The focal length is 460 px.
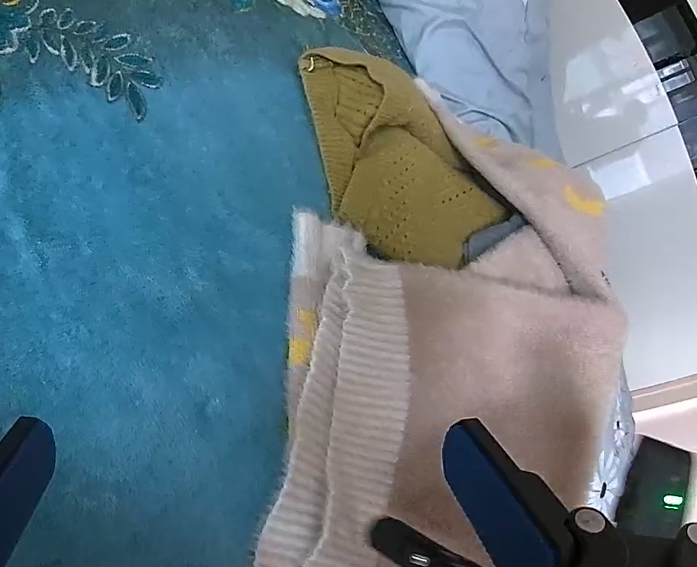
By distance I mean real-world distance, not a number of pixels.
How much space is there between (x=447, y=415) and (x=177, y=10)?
35.7 centimetres

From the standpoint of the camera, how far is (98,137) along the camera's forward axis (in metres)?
0.21

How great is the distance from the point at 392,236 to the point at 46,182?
0.27m

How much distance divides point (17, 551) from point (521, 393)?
320mm

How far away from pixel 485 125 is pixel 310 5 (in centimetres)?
31.0

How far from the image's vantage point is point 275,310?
0.927ft

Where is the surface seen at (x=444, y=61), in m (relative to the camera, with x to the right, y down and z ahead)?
(0.156, -0.324, 0.626)

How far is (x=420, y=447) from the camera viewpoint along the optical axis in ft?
0.96

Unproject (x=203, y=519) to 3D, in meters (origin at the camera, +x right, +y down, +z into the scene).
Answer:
(-0.067, 0.117, 0.199)

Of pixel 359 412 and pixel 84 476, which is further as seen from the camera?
pixel 359 412

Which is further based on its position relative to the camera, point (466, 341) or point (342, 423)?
point (466, 341)

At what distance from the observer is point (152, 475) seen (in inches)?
7.33

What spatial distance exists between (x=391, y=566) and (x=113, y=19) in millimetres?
393

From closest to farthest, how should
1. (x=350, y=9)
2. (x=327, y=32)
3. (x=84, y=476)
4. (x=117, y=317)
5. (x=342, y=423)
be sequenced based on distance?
1. (x=84, y=476)
2. (x=117, y=317)
3. (x=342, y=423)
4. (x=327, y=32)
5. (x=350, y=9)

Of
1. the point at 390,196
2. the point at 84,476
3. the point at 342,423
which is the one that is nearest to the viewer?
the point at 84,476

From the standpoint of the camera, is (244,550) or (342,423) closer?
(244,550)

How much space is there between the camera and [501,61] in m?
0.68

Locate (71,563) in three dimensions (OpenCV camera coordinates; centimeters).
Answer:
(-10.7, 11.8, 14.0)

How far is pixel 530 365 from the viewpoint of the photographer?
0.33 metres

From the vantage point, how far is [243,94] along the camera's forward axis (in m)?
0.32

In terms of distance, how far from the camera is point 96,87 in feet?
0.72

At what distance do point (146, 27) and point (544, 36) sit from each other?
782mm

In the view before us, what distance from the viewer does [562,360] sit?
1.066 feet
